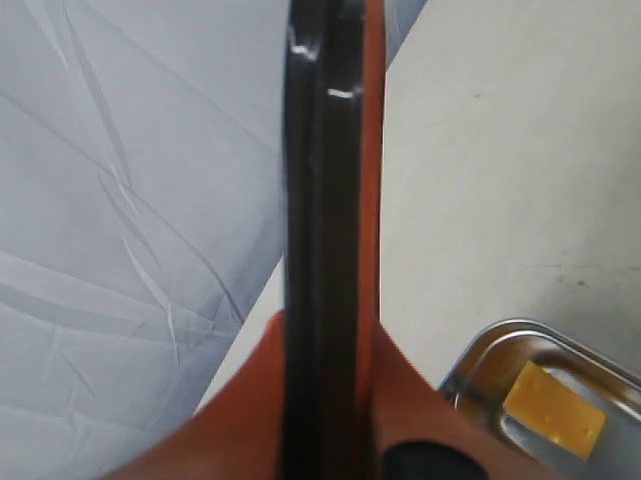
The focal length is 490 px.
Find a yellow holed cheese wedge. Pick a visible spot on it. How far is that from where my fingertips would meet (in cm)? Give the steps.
Where the fingertips would meet: pixel (325, 349), depth ≈ 12.0 cm
Yellow holed cheese wedge: pixel (539, 402), depth ≈ 30.0 cm
Ahead = object depth − fingertip depth = 30.0 − 12.0 = 18.0 cm
Right of the fingertips ≈ 13.1 cm
Down from the fingertips ≈ 7.9 cm
Total distance = √(ahead² + right² + down²) = √(18.0² + 13.1² + 7.9²) = 23.6 cm
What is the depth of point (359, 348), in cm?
8.2
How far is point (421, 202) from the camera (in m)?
0.522
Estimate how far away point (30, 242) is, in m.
0.512
